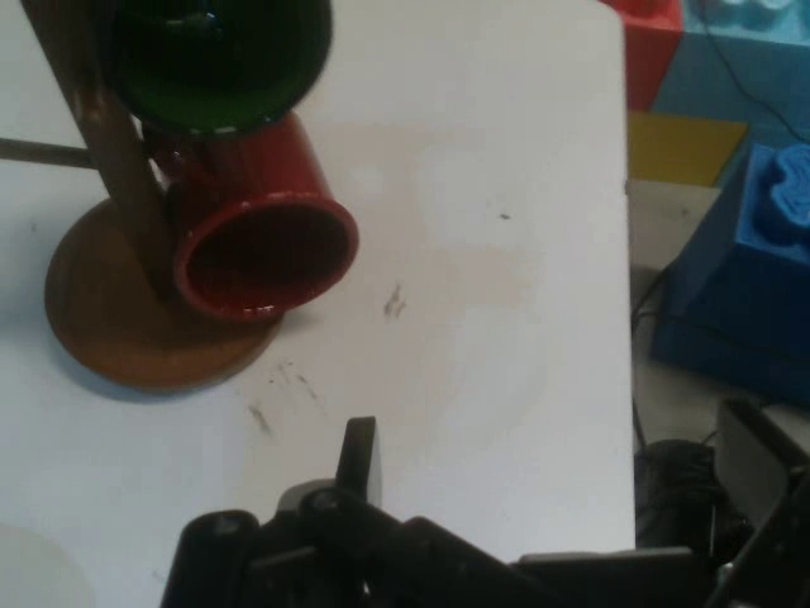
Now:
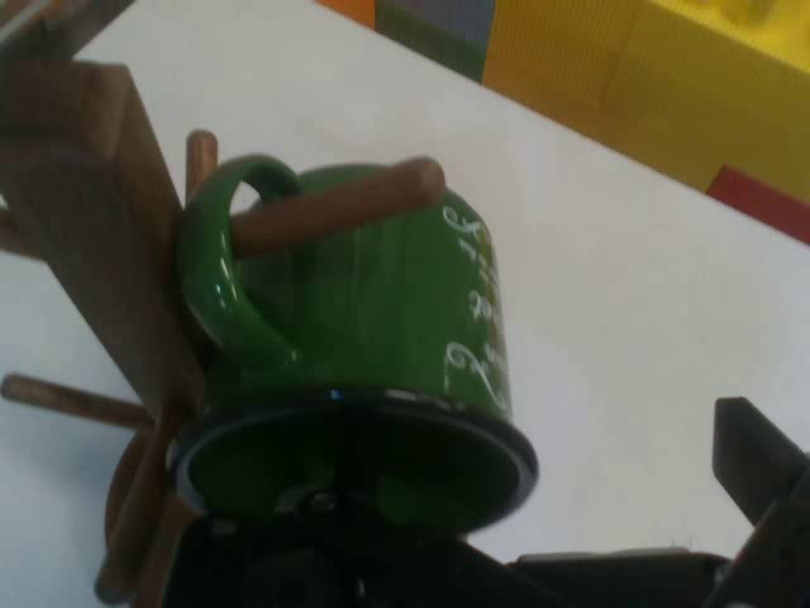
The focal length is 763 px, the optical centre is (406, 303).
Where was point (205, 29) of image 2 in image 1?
out of view
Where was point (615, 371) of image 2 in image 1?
[405, 122]
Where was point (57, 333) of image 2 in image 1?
out of view
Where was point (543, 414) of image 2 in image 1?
[363, 167]
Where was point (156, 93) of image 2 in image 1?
out of view
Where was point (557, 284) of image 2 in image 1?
[339, 78]
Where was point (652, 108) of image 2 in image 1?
out of view
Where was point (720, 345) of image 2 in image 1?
[472, 81]
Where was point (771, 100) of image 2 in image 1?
out of view
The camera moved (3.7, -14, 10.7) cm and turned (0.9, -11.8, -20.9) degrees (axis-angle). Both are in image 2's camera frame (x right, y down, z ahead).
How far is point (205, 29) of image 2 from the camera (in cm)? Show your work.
Same point in image 1: out of view, so can't triangulate
Estimated depth ≈ 57.9 cm
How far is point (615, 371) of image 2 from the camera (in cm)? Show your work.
Same point in image 1: (405, 122)
Lens distortion: small
Without the rotation = (405, 122) rotated by (-0.9, 11.8, 20.9) degrees = (626, 170)
Disparity in y = 170 − 371 = -201 px
Pixels from centre = 170 − 303 = -133 px
Depth = (focal length × move down − pixels from centre × move ahead) ÷ disparity = (763 × (-14) − (-133) × 10.7) ÷ (-201) = (-10682 − (-1423.1)) ÷ (-201) = -9258.9 ÷ (-201) = 46.1 cm
